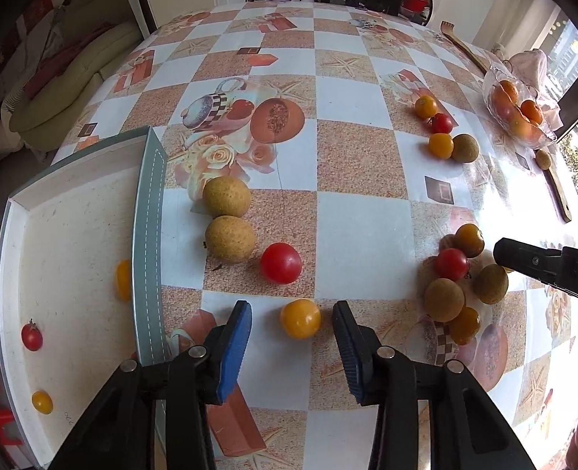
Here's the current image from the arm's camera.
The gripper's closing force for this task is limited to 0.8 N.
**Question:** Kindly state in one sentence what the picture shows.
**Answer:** The picture shows a black gripper positioned around a small yellow-orange fruit on a patterned table strewn with similar round fruits.

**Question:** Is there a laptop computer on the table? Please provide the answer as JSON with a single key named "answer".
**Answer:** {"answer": "no"}

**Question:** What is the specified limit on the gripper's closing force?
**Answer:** The gripper's closing force is limited to 0.8 N.

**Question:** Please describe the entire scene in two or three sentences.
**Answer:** Small round fruits resembling cherry tomatoes, in red, yellow-orange and brownish tones, are scattered across a table with a checkered, floral-patterned covering. A white container with a dark rim stands on the left and holds a few of the fruits, while a clear bowl with more of them is at the upper right. The black fingers of a gripper extend from the bottom edge on either side of a single yellow-orange fruit.

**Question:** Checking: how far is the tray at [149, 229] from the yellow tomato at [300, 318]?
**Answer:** Somewhere around 0.098 metres.

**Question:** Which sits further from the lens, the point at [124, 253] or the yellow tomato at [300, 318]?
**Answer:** I think the point at [124, 253].

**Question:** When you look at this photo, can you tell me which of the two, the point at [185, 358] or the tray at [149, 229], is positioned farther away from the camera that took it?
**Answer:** I think the tray at [149, 229].

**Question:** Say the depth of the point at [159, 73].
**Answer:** I'd estimate 0.206 metres.

